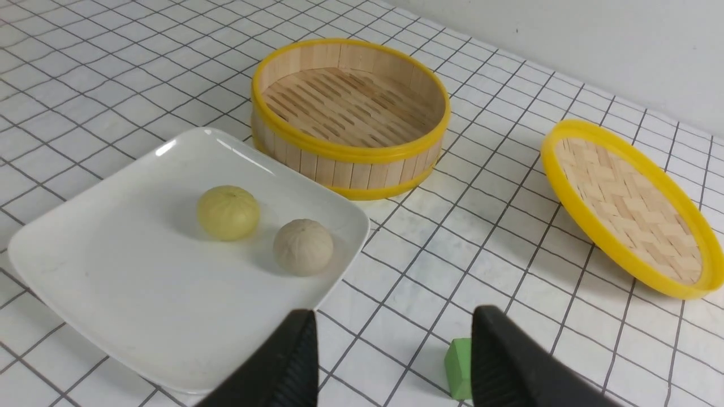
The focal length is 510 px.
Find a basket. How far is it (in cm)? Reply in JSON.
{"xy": [350, 102], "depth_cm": 61.7}
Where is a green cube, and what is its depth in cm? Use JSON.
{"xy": [459, 351], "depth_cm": 38.8}
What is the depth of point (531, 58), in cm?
81.1
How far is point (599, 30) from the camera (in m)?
0.73
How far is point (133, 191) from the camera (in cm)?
50.0
